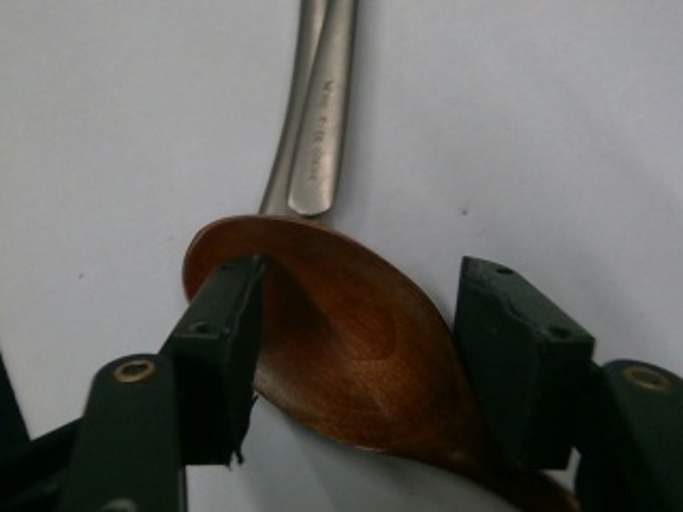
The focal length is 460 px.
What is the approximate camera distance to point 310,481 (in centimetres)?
10.3

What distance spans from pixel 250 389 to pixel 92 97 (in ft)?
0.357

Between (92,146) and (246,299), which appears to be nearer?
(246,299)

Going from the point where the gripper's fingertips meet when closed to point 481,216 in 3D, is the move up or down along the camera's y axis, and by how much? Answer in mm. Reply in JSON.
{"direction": "up", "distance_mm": 19}

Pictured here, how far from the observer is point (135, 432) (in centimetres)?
5.2

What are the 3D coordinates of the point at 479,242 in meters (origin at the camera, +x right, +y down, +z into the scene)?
(0.034, -0.003, 0.118)

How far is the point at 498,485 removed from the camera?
0.270 ft

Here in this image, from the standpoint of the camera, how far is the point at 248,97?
13.3 centimetres

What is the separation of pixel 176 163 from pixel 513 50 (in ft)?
0.331

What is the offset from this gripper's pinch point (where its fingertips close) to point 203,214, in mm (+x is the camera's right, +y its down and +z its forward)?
(-39, -20, 10)

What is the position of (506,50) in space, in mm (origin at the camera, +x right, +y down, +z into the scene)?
(47, -59, 135)

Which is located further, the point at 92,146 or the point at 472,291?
the point at 92,146

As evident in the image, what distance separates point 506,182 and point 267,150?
0.211 ft

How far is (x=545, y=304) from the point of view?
0.078m

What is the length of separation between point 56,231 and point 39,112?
0.135 feet

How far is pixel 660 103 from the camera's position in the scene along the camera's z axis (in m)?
0.128

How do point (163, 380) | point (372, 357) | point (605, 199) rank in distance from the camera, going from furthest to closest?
point (605, 199)
point (372, 357)
point (163, 380)

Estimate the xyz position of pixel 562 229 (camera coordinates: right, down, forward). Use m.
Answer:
(0.055, -0.007, 0.118)

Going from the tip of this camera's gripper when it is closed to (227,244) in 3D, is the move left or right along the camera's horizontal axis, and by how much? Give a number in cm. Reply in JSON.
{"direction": "left", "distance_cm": 2.6}

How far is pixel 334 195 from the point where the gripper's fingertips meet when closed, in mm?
25

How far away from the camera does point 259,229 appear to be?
96mm

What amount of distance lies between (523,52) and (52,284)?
0.145m

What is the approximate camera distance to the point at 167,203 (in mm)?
124

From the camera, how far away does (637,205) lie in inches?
4.71

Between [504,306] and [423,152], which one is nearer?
[504,306]

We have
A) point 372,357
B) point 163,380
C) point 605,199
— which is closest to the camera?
point 163,380

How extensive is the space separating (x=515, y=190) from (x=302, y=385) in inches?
2.94
